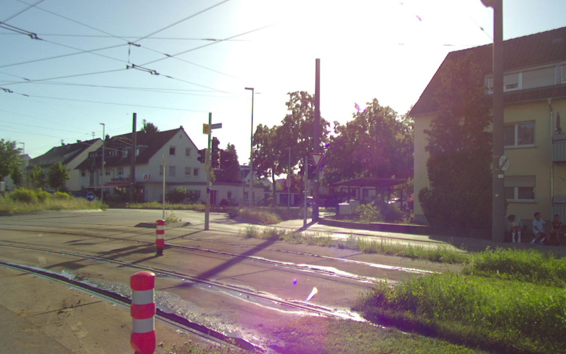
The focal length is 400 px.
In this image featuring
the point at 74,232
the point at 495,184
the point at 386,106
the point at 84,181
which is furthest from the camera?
the point at 84,181

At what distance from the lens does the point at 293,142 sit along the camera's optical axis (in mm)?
45537

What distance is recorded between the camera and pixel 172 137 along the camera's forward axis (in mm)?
58049

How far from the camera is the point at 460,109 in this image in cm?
1761

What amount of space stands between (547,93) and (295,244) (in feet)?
50.9

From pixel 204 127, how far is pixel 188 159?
45.3 m

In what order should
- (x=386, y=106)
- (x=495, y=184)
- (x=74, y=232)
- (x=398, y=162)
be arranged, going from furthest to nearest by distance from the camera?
(x=386, y=106)
(x=398, y=162)
(x=495, y=184)
(x=74, y=232)

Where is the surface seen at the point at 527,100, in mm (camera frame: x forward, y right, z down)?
(18836, 12042, -3635)

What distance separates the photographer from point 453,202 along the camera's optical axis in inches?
658

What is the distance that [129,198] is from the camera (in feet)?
160

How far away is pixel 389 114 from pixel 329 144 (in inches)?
310

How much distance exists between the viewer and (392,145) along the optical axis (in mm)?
45789

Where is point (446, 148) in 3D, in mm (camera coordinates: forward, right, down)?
(17455, 7358, -1252)

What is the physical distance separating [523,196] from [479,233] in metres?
6.54

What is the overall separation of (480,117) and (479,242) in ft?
19.5

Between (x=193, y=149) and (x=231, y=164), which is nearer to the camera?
(x=231, y=164)

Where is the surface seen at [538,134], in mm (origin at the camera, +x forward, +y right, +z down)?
(19077, 12762, -2066)

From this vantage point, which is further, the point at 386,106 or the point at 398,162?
the point at 386,106

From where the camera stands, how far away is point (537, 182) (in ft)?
62.3

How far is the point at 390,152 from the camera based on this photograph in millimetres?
46872

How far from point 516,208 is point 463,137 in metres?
5.60

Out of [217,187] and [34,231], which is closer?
[34,231]

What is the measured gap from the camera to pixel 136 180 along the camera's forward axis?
57663mm
